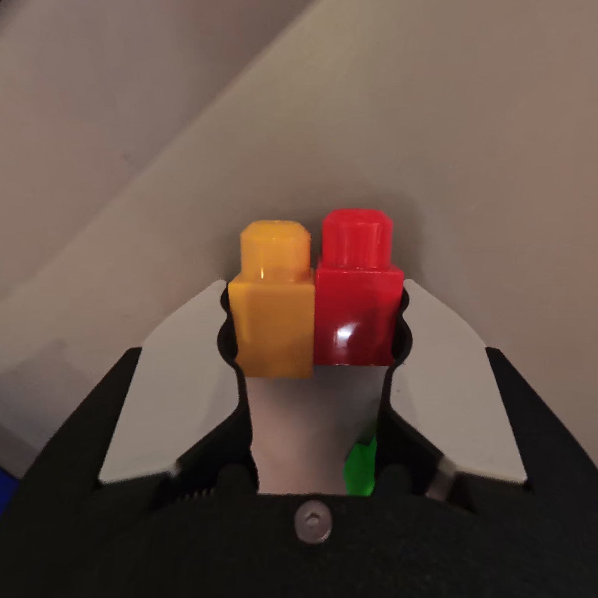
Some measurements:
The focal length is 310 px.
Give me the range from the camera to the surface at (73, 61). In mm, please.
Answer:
122
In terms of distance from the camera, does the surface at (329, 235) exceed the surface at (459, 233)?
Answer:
No.
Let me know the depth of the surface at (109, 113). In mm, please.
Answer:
127
